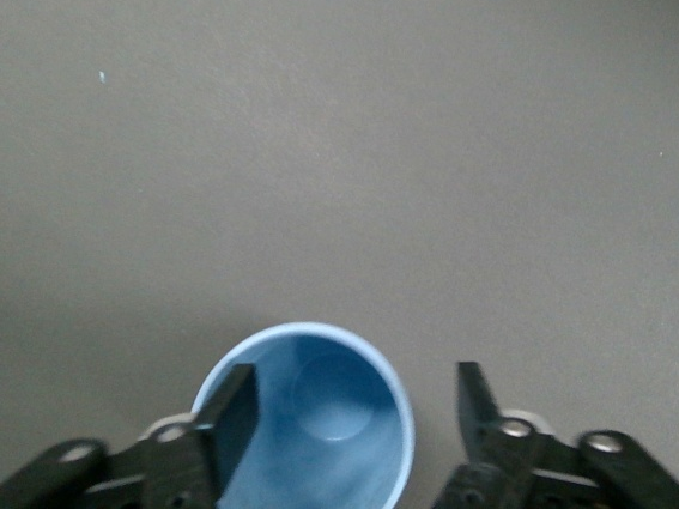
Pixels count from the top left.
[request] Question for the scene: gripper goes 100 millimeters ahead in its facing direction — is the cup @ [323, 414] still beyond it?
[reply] Nope
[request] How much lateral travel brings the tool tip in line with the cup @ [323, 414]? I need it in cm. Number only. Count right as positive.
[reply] -2.2
